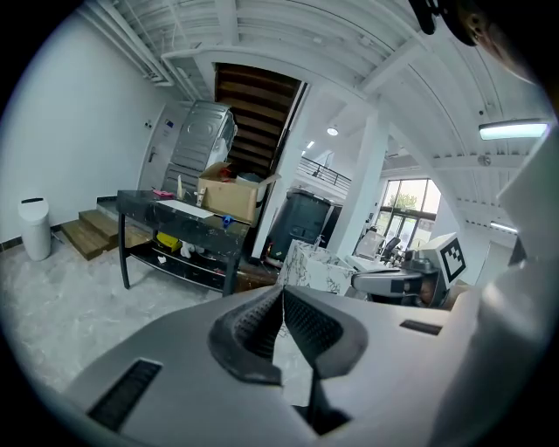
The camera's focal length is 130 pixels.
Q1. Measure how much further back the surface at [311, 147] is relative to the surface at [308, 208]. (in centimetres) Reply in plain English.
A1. by 407 centimeters

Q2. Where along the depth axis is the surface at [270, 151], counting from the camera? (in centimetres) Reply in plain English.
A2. Looks like 254 centimeters.

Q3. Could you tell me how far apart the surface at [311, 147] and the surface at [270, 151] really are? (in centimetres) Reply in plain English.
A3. Estimated: 402 centimeters.

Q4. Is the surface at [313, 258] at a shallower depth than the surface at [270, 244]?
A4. yes

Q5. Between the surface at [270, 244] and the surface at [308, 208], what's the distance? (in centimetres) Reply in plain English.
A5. That's roughly 65 centimeters.

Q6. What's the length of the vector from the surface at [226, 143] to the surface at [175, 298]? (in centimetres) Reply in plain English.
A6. I'd say 186 centimeters.

